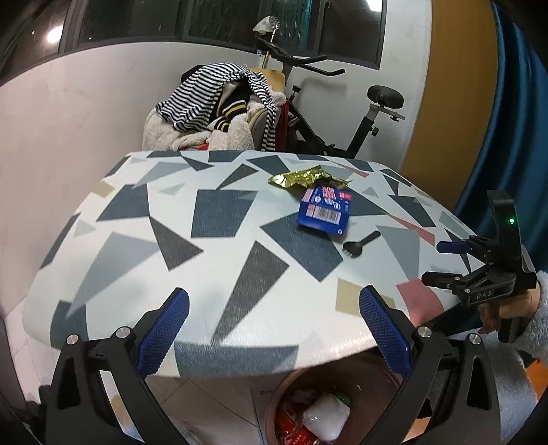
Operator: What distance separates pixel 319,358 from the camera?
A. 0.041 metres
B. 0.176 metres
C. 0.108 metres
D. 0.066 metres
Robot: B
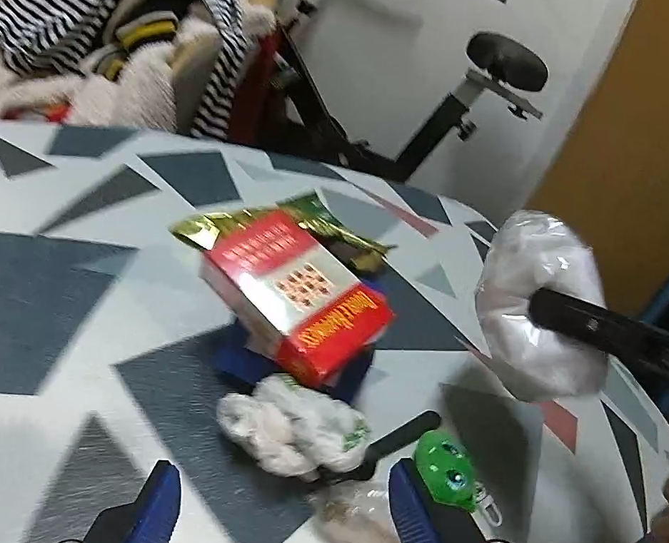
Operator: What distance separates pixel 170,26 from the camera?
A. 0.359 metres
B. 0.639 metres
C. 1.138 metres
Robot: B
